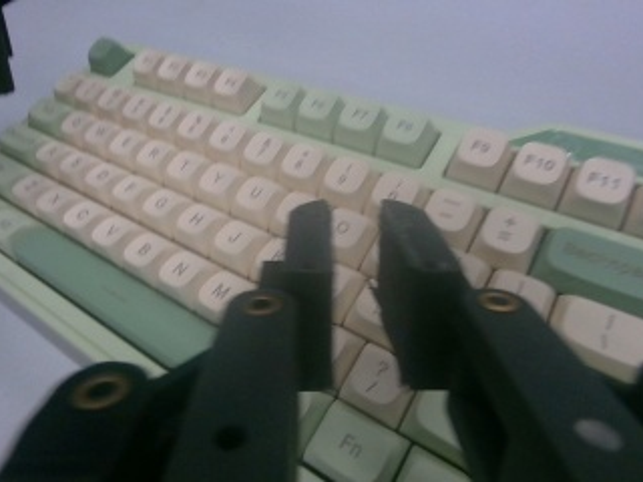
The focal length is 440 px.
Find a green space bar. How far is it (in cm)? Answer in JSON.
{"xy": [153, 322], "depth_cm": 14.0}
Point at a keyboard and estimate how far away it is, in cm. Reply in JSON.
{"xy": [117, 207], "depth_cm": 17.7}
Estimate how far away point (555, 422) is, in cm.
4.9
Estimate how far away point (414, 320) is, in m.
0.079
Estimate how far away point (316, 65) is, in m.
0.261
